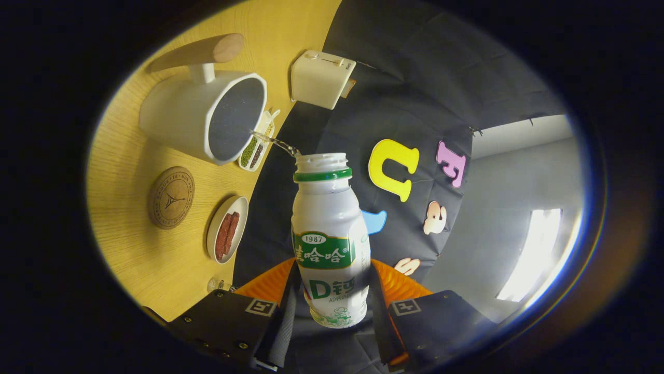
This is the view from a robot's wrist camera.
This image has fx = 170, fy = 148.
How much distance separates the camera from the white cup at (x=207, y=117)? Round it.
Around 0.05 m

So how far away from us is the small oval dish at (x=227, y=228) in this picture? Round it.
Around 0.35 m

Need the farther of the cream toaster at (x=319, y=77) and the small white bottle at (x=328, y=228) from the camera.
The cream toaster

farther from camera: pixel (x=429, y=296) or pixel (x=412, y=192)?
Pixel (x=412, y=192)

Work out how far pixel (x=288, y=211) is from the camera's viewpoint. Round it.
Around 0.76 m

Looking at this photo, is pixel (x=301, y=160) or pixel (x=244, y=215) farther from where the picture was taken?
Pixel (x=244, y=215)

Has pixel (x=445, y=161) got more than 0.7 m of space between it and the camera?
Yes

